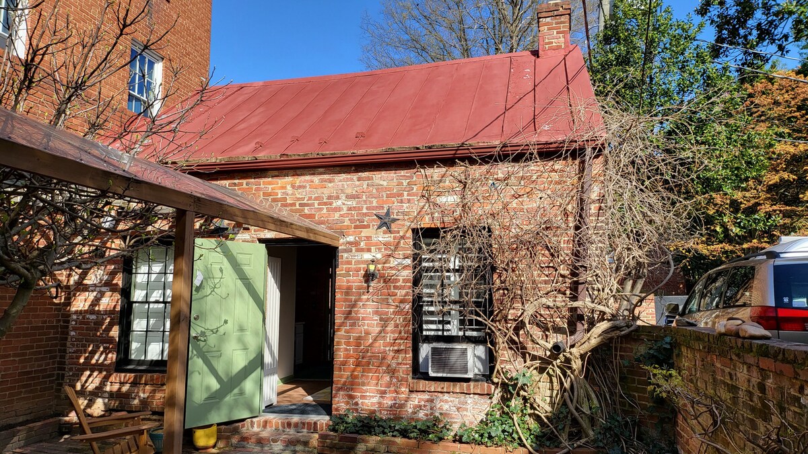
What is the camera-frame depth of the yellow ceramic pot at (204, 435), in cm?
600.0
